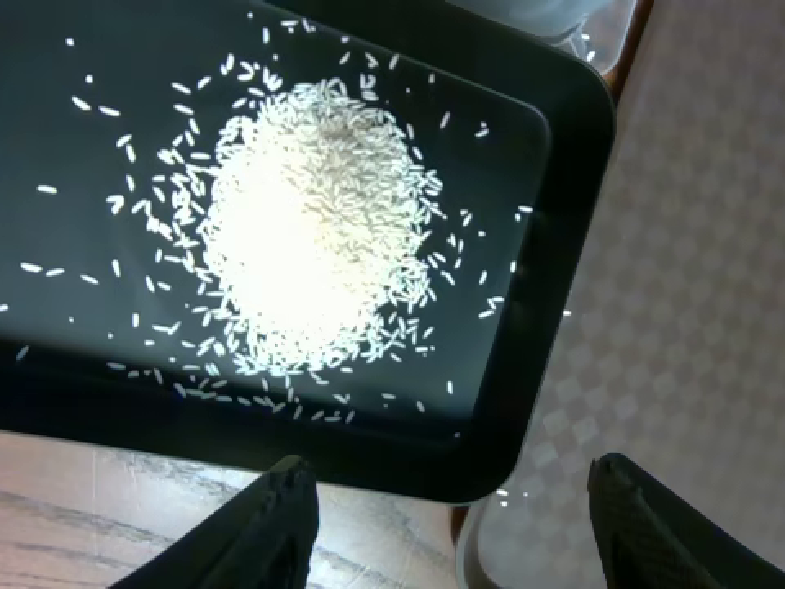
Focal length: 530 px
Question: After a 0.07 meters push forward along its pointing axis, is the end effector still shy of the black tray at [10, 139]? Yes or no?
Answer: Yes.

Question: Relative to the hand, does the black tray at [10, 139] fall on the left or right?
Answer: left

